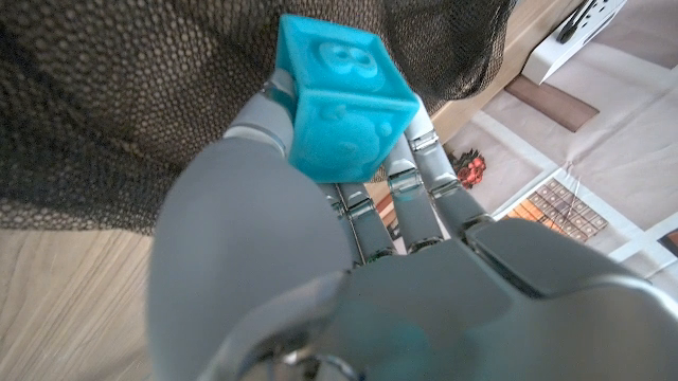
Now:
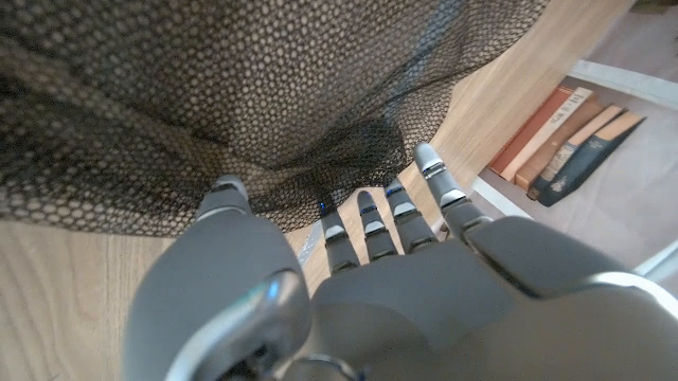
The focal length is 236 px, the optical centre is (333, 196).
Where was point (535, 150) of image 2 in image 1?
[389, 211]
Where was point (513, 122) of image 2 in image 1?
[381, 194]
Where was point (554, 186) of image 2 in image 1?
[394, 232]
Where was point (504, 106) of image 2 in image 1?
[376, 190]
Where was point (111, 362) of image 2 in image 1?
[124, 329]
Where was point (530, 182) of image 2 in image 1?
[385, 227]
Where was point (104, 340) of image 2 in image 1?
[134, 312]
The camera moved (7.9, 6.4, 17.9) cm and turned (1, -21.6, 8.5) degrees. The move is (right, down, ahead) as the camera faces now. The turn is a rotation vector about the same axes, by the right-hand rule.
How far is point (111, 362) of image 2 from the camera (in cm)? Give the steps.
Match in image 1: (124, 329)
Lens distortion: small, but non-square pixels can throw off triangulation
Depth: about 21.0 cm
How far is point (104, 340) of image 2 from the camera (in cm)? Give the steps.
Match in image 1: (134, 312)
Lens distortion: small, but non-square pixels can throw off triangulation
Depth: about 18.8 cm
